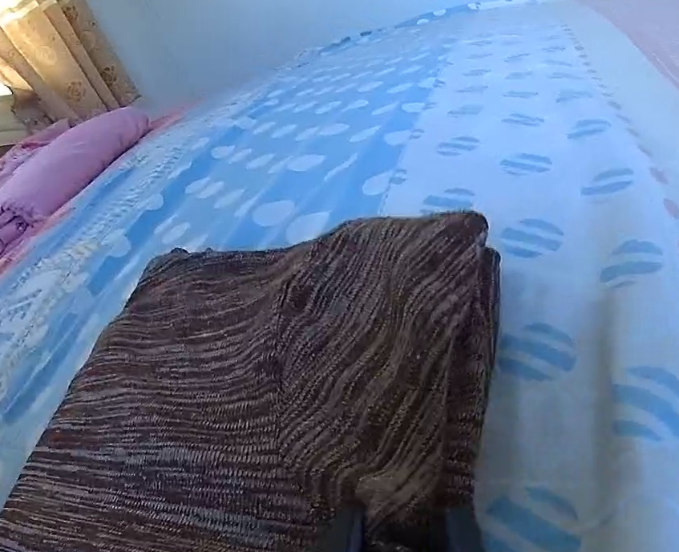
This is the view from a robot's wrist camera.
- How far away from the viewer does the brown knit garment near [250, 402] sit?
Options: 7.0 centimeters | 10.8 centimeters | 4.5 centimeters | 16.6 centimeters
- 16.6 centimeters
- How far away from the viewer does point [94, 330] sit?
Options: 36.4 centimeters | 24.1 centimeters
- 36.4 centimeters
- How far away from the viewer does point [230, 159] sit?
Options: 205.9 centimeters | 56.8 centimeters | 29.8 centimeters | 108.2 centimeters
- 56.8 centimeters
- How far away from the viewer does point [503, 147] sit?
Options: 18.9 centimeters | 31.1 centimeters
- 31.1 centimeters
